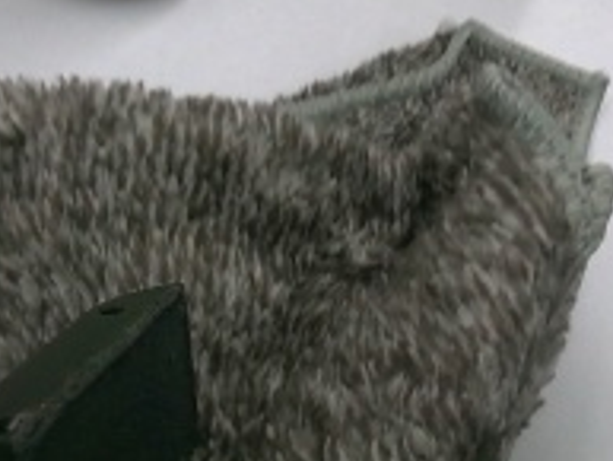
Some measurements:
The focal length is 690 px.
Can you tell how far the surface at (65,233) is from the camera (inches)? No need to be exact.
5

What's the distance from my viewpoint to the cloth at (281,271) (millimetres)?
132

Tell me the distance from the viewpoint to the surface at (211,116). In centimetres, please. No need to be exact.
13

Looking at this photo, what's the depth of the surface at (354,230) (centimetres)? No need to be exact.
15

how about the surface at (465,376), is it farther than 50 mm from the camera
yes

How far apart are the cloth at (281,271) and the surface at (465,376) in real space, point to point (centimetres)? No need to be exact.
5

